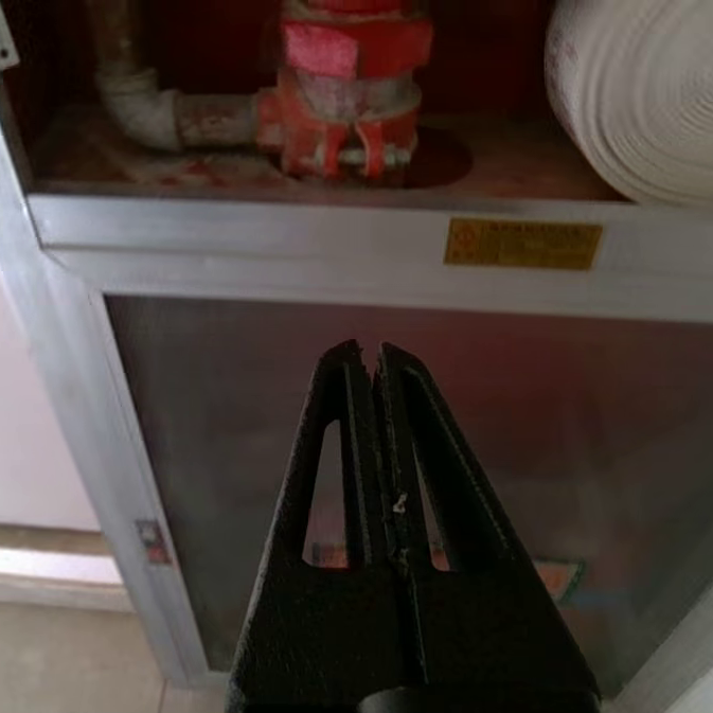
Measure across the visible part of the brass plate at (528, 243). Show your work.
Actual span ≈ 9.2 cm
Edge pixels: (447, 240), (597, 247)
Span in pixels = sqrt((597 - 447)^2 + (247 - 240)^2) = 150 px
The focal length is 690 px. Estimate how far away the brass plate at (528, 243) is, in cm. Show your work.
Distance from the camera = focal length * actual span / span in pixels = 690 * 9.2 / 150 = 42.3 cm
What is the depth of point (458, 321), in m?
0.478
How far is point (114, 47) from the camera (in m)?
0.438
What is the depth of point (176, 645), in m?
0.899
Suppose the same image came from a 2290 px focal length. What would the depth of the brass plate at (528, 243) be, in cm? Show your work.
Distance from the camera = focal length * actual span / span in pixels = 2290 * 9.2 / 150 = 140.5 cm
